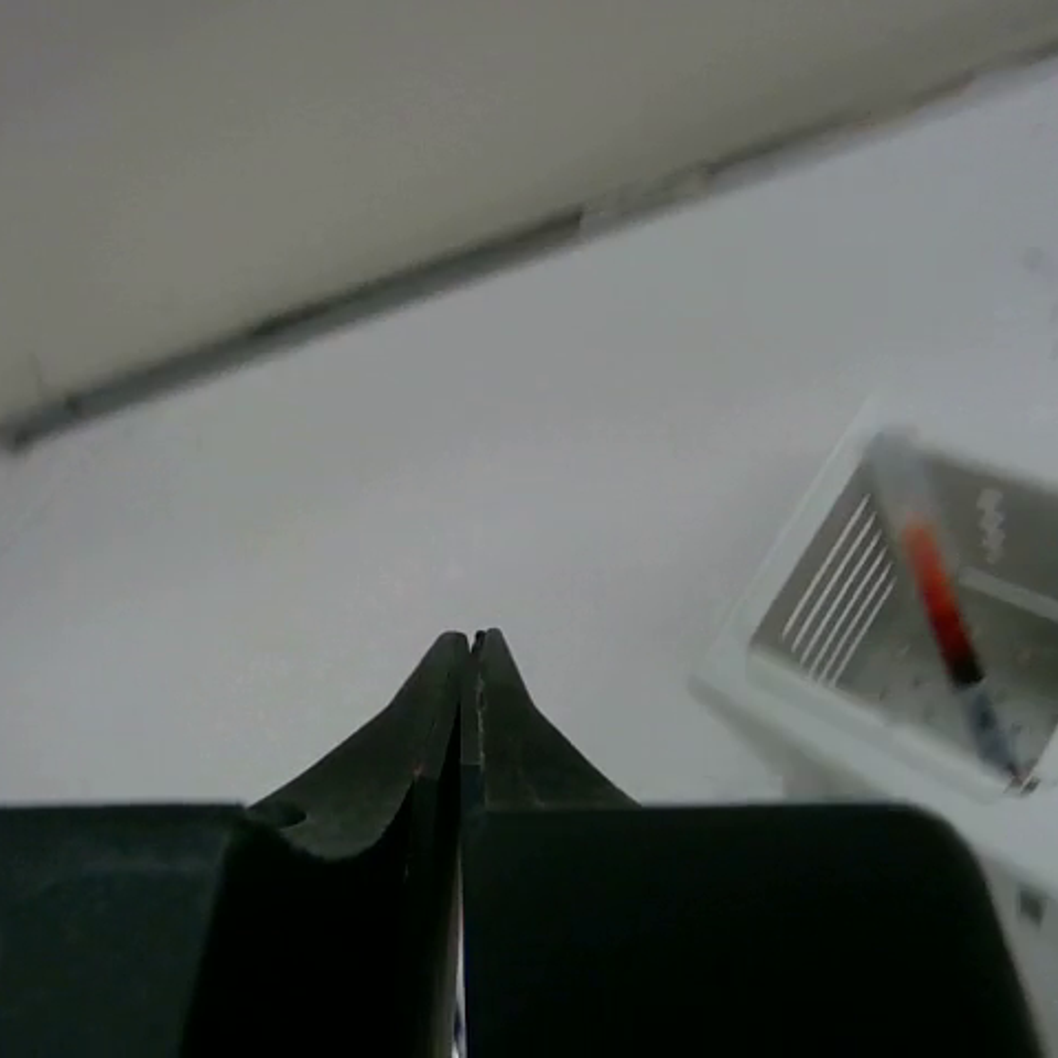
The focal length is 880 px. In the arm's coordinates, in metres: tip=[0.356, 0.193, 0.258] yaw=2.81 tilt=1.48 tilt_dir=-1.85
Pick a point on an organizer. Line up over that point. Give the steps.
Organizer: pixel (832, 598)
Spot straight below the gripper: (794, 890)
Gap right in the picture ≈ 0.046 m
Gap up in the picture ≈ 0.061 m
Picture right, in the arm's axes = (cos(yaw), sin(yaw)) = (cos(2.81), sin(2.81)) = (-0.946, 0.326)
Picture up, in the arm's axes = (-sin(yaw), cos(yaw)) = (-0.326, -0.946)
Move = gap right × picture right + gap up × picture up = 0.046 × (-0.946, 0.326) + 0.061 × (-0.326, -0.946) = (-0.063, -0.043) m
New position = tip + move = (0.356, 0.193) + (-0.063, -0.043) = (0.293, 0.150) m
Length of the move = √((-0.063)² + (-0.043)²) = 0.076 m
Already lined up (within 0.02 m)? 0.076 ≥ 0.02, so no
